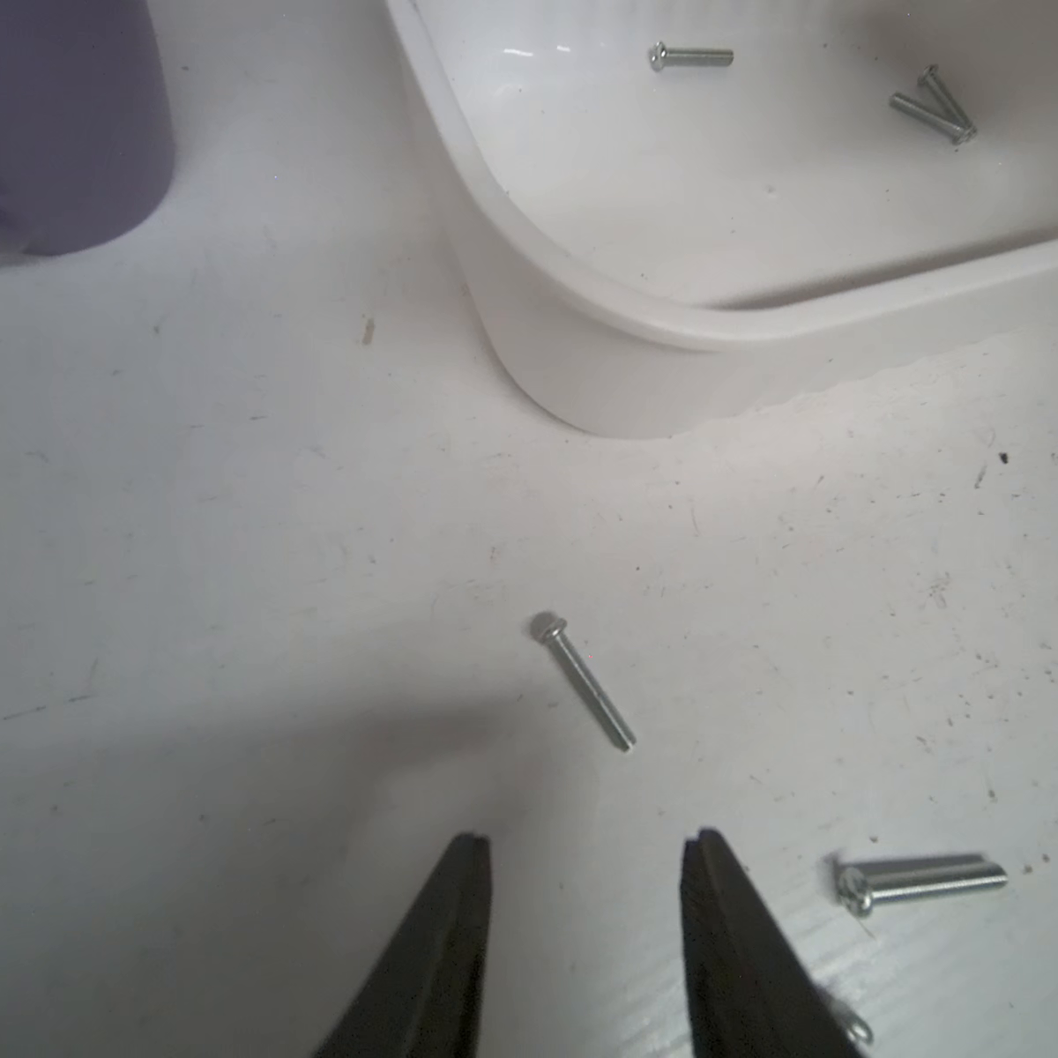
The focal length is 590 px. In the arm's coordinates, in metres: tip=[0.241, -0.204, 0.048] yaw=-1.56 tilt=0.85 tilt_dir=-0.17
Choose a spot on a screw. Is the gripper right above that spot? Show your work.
Screw: pixel (549, 626)
Going straight down, the gripper lands at: (551, 826)
Offset right in the picture ≈ -0.002 m
Offset up in the picture ≈ 0.042 m
Picture right, in the arm's axes = (cos(yaw), sin(yaw)) = (cos(-1.56), sin(-1.56)) = (0.011, -1.000)
Picture up, in the arm's axes = (-sin(yaw), cos(yaw)) = (1.000, 0.011)
Move = offset right · picture right + offset up · picture up = -0.002 · (0.011, -1.000) + 0.042 · (1.000, 0.011) = (0.042, 0.002) m
New position = tip + move = (0.241, -0.204) + (0.042, 0.002) = (0.283, -0.202) m
Length of the move = √(0.042² + 0.002²) = 0.042 m
Lined up (within 0.02 m)? 0.042 ≥ 0.02, so no
